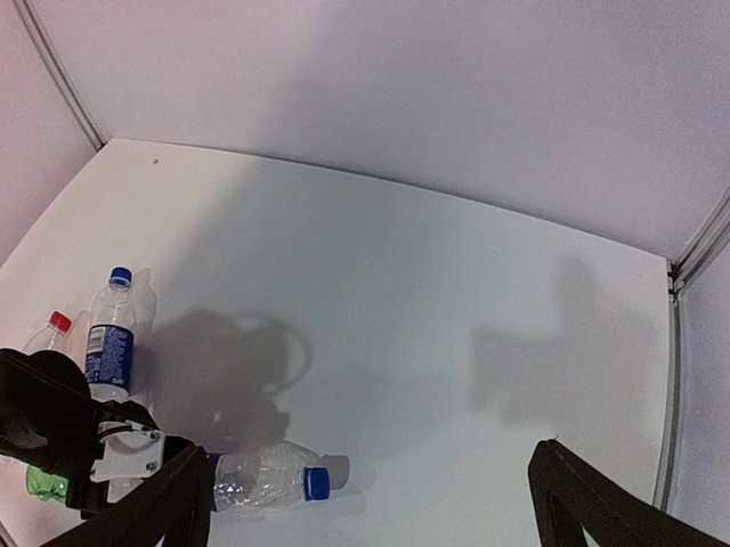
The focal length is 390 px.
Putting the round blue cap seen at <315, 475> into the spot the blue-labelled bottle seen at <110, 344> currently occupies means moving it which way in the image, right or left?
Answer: Left
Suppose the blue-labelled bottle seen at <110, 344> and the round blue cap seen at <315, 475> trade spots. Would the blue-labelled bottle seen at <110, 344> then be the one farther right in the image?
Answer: Yes
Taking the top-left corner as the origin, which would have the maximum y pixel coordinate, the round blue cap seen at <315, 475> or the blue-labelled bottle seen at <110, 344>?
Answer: The round blue cap
